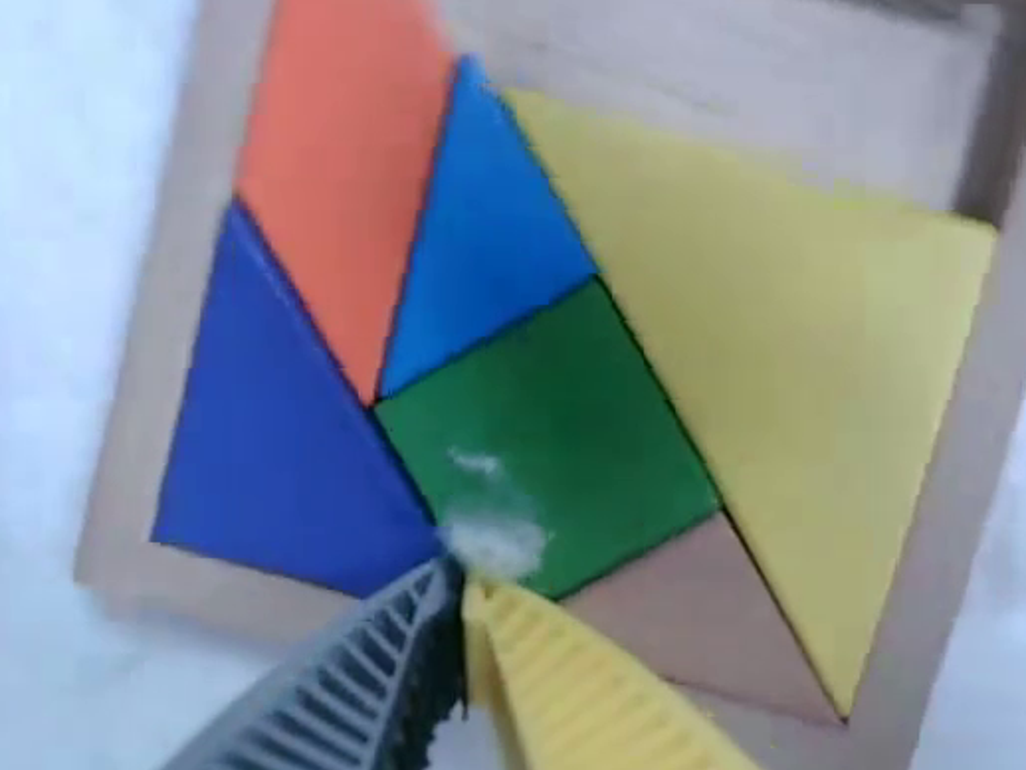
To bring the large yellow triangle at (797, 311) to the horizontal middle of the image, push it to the left.
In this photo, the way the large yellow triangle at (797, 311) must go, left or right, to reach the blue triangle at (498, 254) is left.
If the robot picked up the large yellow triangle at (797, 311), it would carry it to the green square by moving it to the left in the frame.
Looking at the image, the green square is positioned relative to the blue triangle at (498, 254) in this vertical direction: down.
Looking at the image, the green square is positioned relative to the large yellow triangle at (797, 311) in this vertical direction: down.
